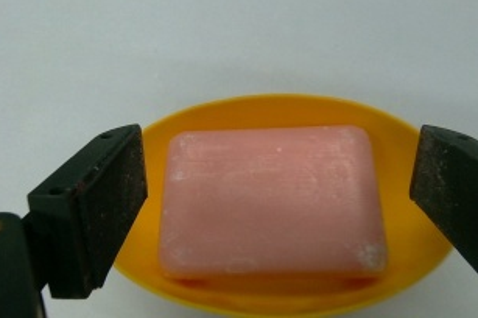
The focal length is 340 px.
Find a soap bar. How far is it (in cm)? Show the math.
Location: (271, 208)
Edges: (163, 204), (379, 200)
Size in the image = sqrt((379 - 163)^2 + (204 - 200)^2) = 216 px
Physical size ≈ 7.3 cm
Depth = focal length * physical size / size in the image = 340 * 7.3 / 216 = 11.5 cm
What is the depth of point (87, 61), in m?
0.220
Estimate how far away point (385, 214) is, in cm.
12.9
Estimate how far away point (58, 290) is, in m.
0.068
